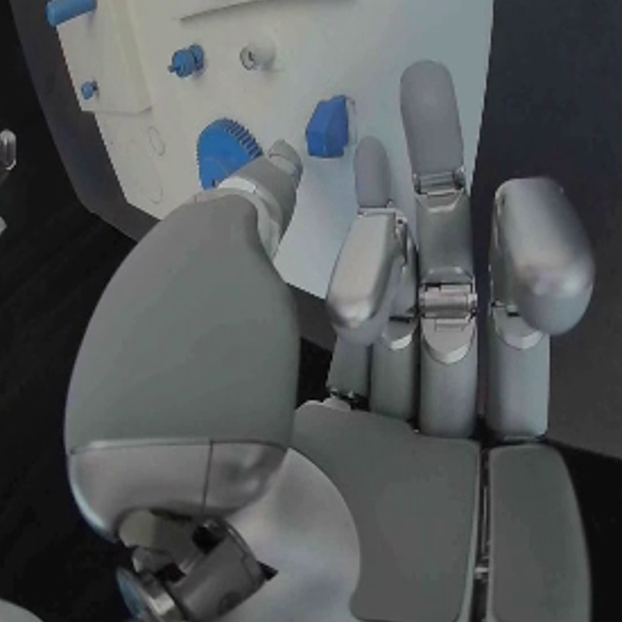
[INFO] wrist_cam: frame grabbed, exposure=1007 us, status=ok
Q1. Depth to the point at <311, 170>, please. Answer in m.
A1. approx. 0.163 m

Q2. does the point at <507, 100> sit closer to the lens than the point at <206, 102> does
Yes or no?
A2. yes

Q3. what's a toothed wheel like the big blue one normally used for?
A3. Transmitting rotation between shafts

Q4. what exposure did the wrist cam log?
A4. The logged exposure was 1007 us.

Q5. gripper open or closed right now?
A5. Open, not clenched

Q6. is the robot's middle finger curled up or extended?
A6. It's extended, pointing out over the board.

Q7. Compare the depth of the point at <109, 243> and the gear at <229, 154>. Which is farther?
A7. the point at <109, 243>

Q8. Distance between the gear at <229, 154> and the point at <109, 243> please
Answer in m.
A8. approx. 1.058 m

